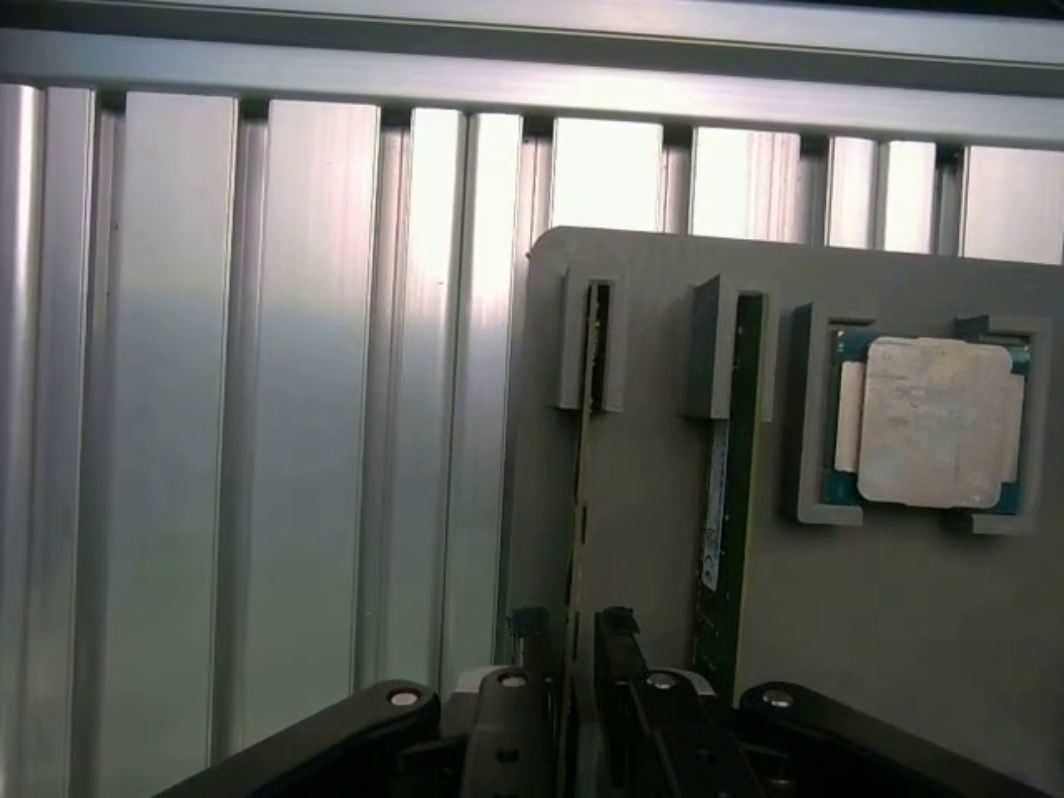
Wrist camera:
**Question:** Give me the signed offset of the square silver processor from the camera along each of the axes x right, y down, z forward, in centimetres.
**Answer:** (10.4, 0.3, 16.7)

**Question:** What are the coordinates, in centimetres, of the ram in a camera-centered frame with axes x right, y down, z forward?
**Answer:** (1.2, 1.8, 16.0)

